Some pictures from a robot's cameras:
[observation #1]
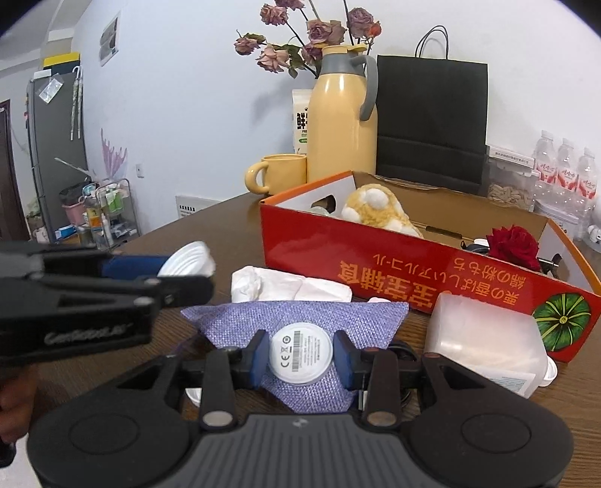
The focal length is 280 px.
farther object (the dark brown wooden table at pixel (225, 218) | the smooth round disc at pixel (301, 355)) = dark brown wooden table
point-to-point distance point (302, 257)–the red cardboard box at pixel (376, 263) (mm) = 71
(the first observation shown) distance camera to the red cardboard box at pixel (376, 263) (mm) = 217
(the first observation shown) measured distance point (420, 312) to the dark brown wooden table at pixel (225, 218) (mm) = 340
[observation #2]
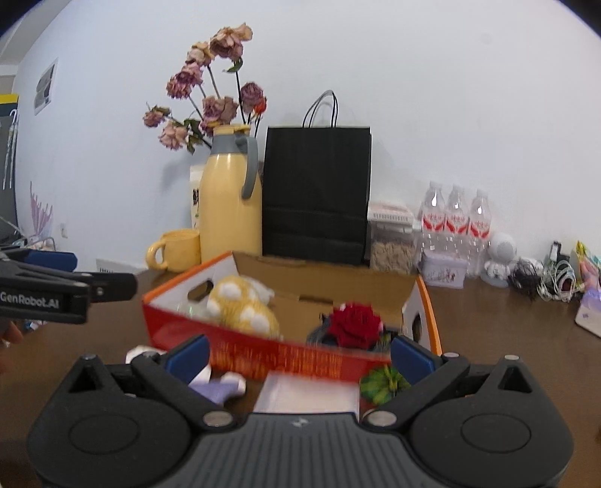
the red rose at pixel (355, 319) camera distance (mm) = 285
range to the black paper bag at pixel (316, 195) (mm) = 617
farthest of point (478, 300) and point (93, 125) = point (93, 125)
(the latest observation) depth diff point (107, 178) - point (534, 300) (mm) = 449
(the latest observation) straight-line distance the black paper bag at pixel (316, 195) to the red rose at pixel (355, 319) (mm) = 399
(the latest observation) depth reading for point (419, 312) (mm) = 340
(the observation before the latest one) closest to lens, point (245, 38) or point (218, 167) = point (245, 38)
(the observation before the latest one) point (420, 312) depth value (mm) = 222
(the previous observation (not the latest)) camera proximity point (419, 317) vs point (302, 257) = point (419, 317)
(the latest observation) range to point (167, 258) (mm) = 570
